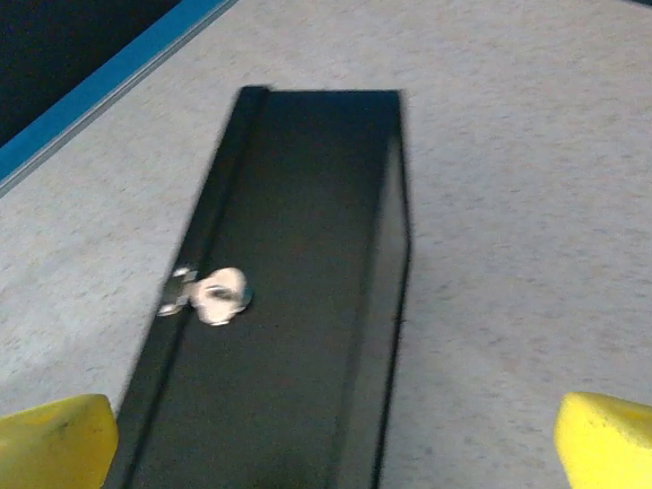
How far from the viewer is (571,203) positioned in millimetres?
347

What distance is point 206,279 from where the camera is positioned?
0.596 feet

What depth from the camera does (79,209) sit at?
478 mm

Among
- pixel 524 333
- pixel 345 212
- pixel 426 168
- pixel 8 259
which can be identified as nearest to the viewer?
pixel 345 212

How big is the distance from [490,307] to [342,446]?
214mm

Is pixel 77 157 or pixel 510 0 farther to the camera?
pixel 77 157

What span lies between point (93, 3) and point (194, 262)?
550mm

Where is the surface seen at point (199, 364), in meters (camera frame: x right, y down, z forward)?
(-0.049, 0.046, 0.170)

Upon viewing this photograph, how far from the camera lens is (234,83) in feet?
1.68

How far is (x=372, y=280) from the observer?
6.87 inches

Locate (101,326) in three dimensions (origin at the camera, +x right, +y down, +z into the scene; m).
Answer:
(-0.205, 0.075, 0.400)

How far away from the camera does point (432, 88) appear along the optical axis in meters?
0.44

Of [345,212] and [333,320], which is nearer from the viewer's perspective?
[333,320]

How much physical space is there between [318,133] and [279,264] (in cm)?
6.9

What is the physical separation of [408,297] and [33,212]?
16.86 inches

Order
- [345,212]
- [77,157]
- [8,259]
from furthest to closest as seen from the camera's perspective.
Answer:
1. [77,157]
2. [8,259]
3. [345,212]

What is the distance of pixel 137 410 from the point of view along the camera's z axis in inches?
6.45

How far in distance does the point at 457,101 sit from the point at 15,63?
52.9 cm

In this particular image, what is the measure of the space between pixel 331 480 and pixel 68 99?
63.7 centimetres

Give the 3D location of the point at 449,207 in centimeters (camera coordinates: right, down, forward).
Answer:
(10.4, -3.1, 37.2)

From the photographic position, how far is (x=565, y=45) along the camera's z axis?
0.42 m

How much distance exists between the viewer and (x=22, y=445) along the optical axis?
0.07m

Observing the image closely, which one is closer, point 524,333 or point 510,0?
point 524,333
